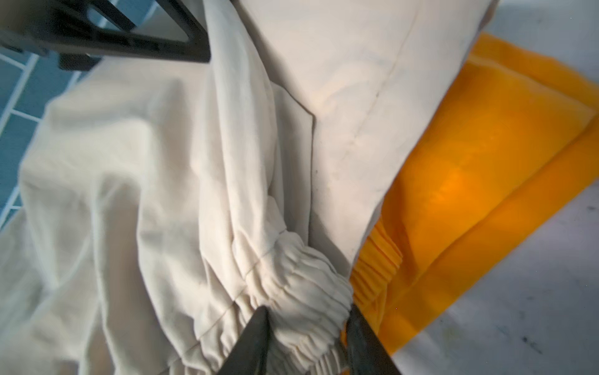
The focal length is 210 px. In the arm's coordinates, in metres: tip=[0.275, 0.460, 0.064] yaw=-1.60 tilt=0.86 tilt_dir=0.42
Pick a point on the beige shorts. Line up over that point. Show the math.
Beige shorts: pixel (301, 278)
Where the gripper would land: (301, 315)
Gap right in the image ≈ 0.007 m
Gap up in the image ≈ 0.015 m
Image right, in the arm's axes = (cos(yaw), sin(yaw)) = (cos(-1.60), sin(-1.60)) = (-0.029, -1.000)
Image up, in the arm's axes = (-sin(yaw), cos(yaw)) = (1.000, -0.029)
Move = gap right × image right + gap up × image up = 0.007 × (-0.029, -1.000) + 0.015 × (1.000, -0.029) = (0.015, -0.007) m
Goal = tip + move = (0.275, 0.460) + (0.015, -0.007) = (0.290, 0.453) m
Length of the move = √(0.015² + (-0.007)²) = 0.017 m
Already lined up (within 0.02 m)? 0.017 < 0.02, so yes
